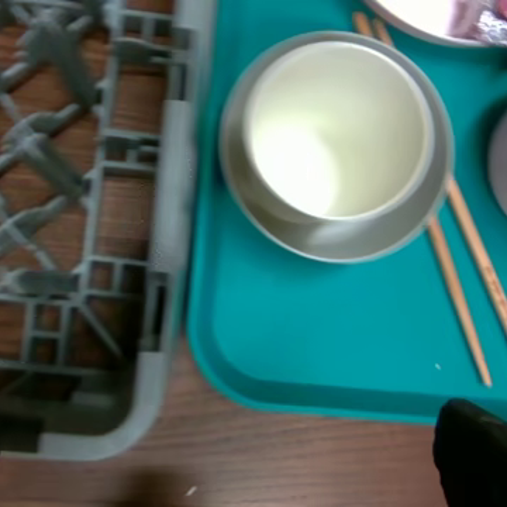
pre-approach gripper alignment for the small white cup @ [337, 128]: right by 0.051 m; up by 0.035 m
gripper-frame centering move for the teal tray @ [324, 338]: right by 0.063 m; down by 0.091 m
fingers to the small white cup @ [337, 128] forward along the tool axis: 0.126 m
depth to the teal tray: 0.271 m
